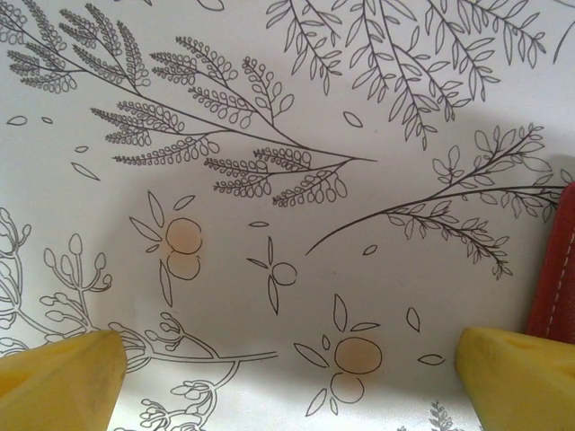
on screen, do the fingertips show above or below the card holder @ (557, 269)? below
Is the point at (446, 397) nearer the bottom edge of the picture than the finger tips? yes
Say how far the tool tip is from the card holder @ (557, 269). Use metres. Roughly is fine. 0.07
